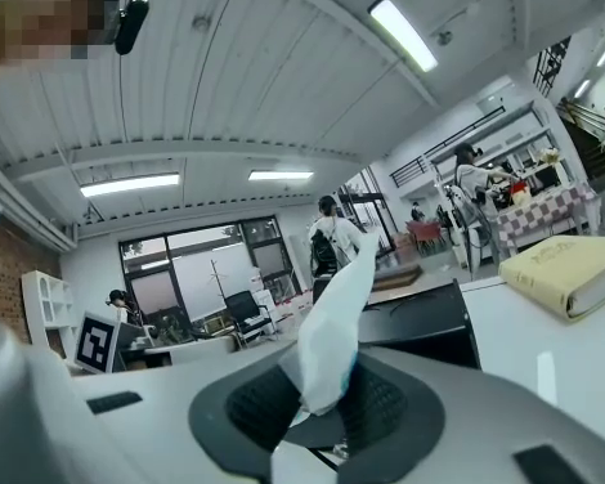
farther target (the black box at (420, 318), pixel (240, 227)): pixel (240, 227)
measured depth of pixel (260, 186) (m): 3.99
pixel (142, 255) distance from viewpoint (m): 3.34
pixel (299, 147) depth value (m): 3.11
